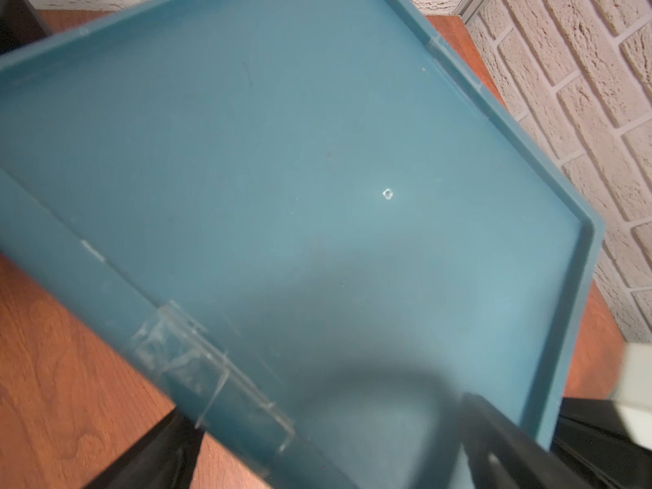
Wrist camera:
Does the gap between the lens and the point at (x=232, y=27) exceed 4.9 centimeters? Format: JSON
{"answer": true}
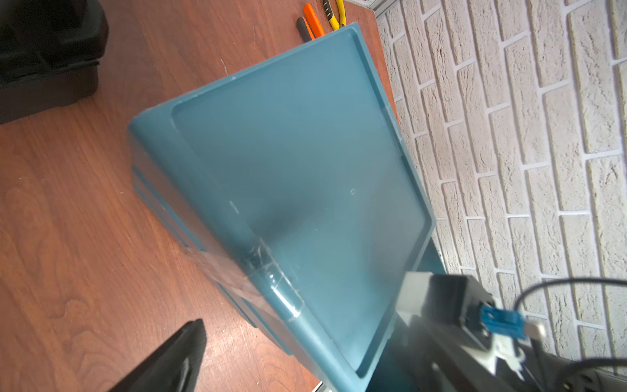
Does the gap between the lens and the point at (x=109, y=189) exceed 53 centimeters? Format: JSON
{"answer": false}
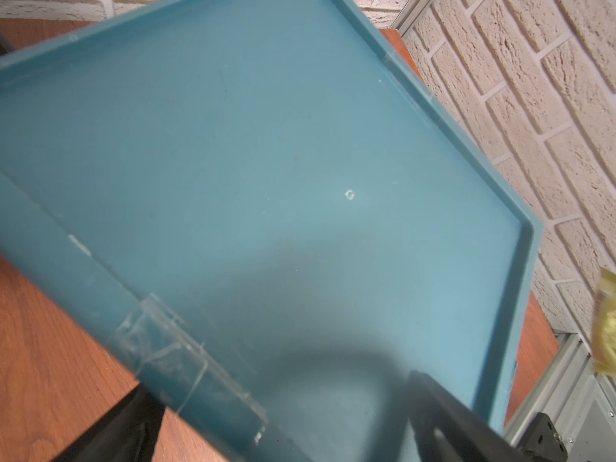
Does the gap between the lens and the point at (x=59, y=240) exceed 5 centimeters? Format: JSON
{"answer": true}
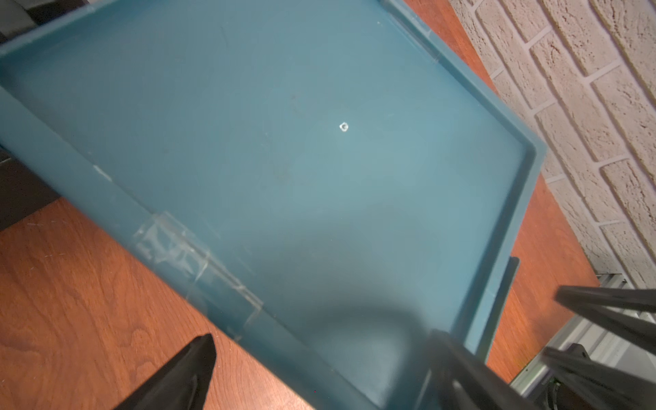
Does the gap between the lens and the point at (x=219, y=295) exceed 4 centimeters? Format: JSON
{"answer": true}
